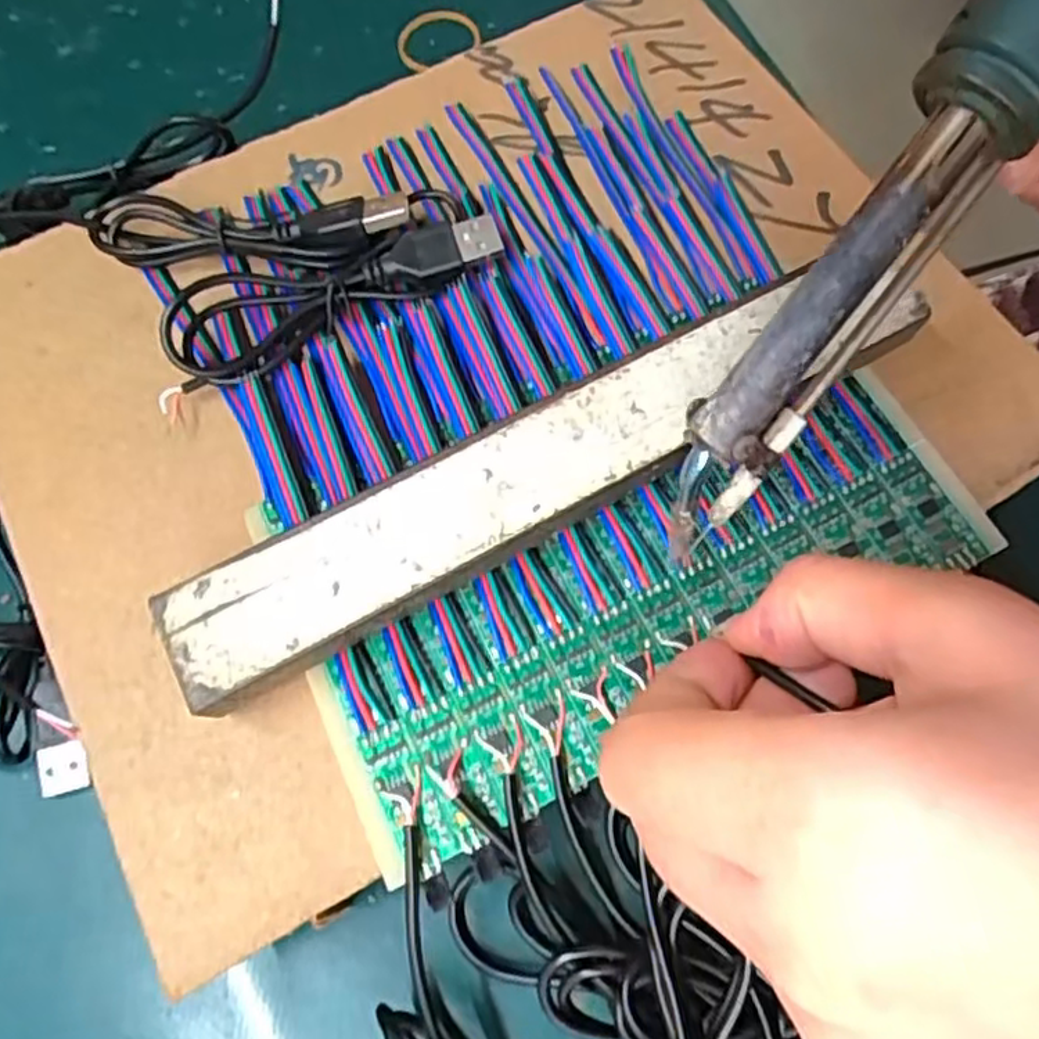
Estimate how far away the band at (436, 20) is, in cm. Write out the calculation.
Endpoints: (398, 56), (477, 23)
True span ≈ 3.4 cm
Span in pixels = √((477 - 398)² + (56 - 23)²) = 86 px
Focal length ≈ 830 px
Distance from the camera = focal length · true span / span in pixels = 830 · 3.4 / 86 = 32.8 cm
